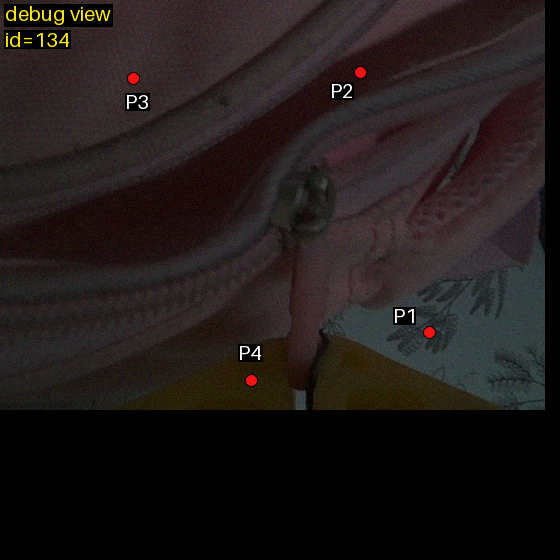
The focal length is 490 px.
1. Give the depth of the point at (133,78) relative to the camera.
Approx. 2.9 inches.
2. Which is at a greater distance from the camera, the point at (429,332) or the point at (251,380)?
The point at (429,332).
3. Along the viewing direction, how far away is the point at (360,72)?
Approx. 3.7 inches.
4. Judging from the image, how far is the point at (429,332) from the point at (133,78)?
Approx. 5.7 inches.
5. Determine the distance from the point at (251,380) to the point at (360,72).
Approx. 2.4 inches.
